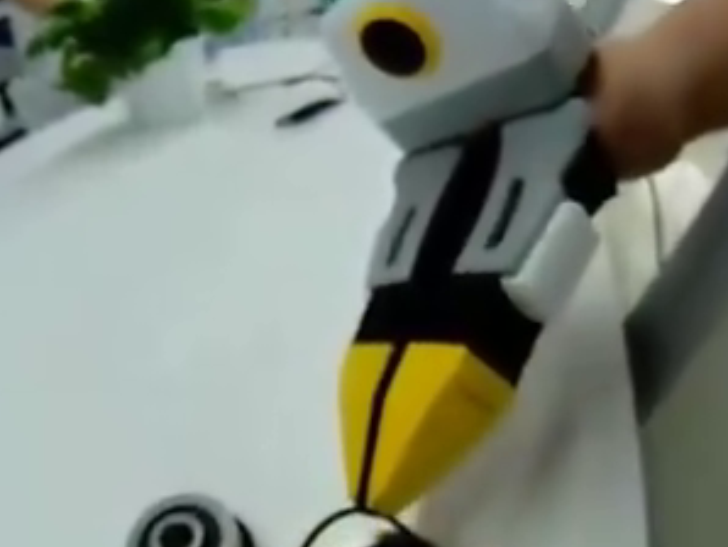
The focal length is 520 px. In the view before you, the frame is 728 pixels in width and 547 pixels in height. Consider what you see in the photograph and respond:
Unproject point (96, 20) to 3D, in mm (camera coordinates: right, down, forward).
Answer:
(-390, -375, 619)

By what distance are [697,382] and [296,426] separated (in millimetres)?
185

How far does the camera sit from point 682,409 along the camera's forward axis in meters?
0.206

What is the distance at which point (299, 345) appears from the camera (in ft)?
0.834

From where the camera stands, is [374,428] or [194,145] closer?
[374,428]

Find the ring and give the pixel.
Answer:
(335, 518)

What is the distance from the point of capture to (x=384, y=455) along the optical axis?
0.127 meters

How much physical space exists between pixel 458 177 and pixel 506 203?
1.29 inches

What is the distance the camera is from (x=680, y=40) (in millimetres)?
180

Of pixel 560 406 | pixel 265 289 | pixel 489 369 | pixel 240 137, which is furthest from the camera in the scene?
pixel 240 137

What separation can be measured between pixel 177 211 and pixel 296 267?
6.72 inches

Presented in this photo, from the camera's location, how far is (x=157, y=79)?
0.714m

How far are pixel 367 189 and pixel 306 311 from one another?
0.163 meters

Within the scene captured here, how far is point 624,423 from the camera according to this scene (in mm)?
189

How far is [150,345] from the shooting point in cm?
27.0

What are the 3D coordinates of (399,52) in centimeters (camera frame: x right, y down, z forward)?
(1.0, -7.0, 15.3)

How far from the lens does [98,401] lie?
23.4cm

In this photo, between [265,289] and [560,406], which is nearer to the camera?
[560,406]
